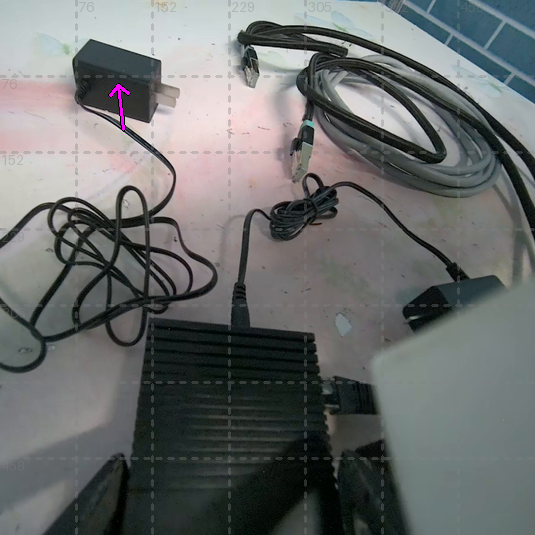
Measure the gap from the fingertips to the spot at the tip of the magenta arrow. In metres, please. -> 0.219 m
